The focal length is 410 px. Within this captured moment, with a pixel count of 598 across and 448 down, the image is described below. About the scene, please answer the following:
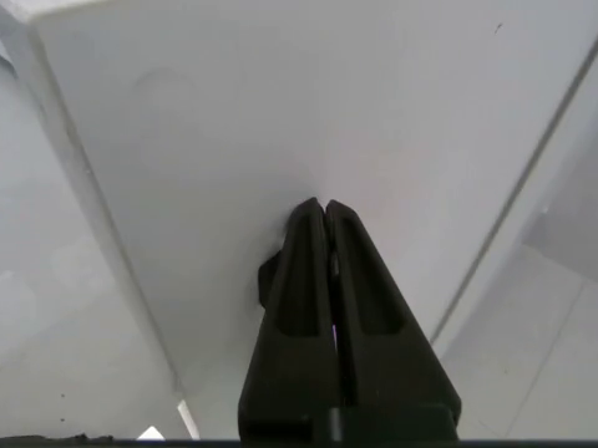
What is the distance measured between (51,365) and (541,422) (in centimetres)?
91.2

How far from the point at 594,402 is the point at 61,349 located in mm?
1019

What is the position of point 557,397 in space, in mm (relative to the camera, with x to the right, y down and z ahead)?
(470, 317, 728)

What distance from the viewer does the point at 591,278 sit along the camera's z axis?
2.984ft

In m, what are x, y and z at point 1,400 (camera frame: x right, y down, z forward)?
(-0.554, 0.329, 0.740)

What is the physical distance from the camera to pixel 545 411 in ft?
2.329

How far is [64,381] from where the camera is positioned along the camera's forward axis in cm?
76.0

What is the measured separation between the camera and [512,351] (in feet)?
2.593

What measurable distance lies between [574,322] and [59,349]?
1.059 metres

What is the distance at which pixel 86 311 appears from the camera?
2.815ft

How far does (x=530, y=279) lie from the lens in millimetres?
916

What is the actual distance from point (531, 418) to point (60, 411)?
0.847 metres

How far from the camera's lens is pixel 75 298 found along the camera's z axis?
88.2cm

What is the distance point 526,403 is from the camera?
719 mm

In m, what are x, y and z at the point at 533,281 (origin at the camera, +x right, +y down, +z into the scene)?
(0.532, 0.132, 0.910)

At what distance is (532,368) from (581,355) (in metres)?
0.114

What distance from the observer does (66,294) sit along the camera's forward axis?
2.919 ft
